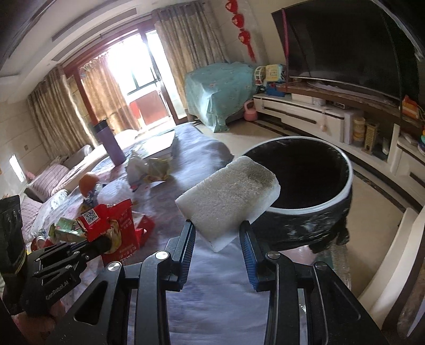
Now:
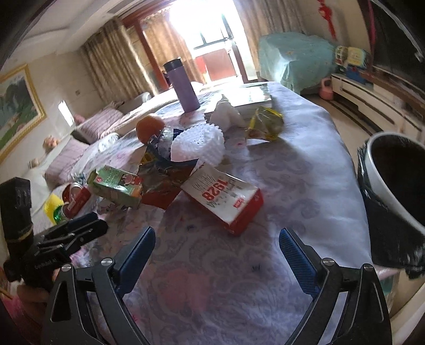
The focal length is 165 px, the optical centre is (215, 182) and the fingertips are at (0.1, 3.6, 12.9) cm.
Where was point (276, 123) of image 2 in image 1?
[167, 167]
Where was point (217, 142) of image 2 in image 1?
[124, 190]
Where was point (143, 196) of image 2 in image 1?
[87, 234]
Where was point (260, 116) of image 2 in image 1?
[154, 164]
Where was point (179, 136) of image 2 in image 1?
[102, 190]
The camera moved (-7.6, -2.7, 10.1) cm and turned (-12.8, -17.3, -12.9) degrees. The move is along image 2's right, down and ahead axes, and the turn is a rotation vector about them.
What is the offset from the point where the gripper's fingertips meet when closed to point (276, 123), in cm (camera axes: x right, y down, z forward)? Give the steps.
Match in image 1: (167, 167)
Lens distortion: too large to triangulate
Estimated depth ≈ 21.5 cm
Right of the camera ≈ 8.8 cm
Down from the camera ≈ -8.6 cm
From the fingertips = (right, down, depth) − fingertips = (8.8, -8.6, 21.5) − (0.1, 3.6, 12.9) = (8.7, -12.2, 8.6) cm
If I closed now, would that point be between the fingertips? no
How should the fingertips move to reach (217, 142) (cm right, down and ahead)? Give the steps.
Match in image 1: (124, 190)
Lens distortion: too large to triangulate
Estimated depth ≈ 20.6 cm
Right of the camera ≈ 0.2 cm
Down from the camera ≈ -5.2 cm
From the fingertips = (right, down, depth) − fingertips = (0.2, -5.2, 20.6) − (0.1, 3.6, 12.9) = (0.1, -8.8, 7.7) cm
If I closed now, would that point be between the fingertips? no
